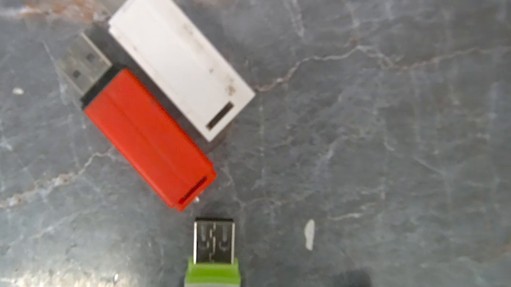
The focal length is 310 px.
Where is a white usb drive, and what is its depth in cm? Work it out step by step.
Pixel: (151, 27)
Opposite edges: (138, 65), (189, 20)
Apparent span = sqrt((189 - 138)**2 + (65 - 20)**2) = 68 px
True span ~ 1.8 cm
Depth = focal length * true span / apparent span = 310 * 1.8 / 68 = 8.2 cm
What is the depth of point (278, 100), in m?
0.090
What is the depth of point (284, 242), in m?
0.094
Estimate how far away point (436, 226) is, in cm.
9.2
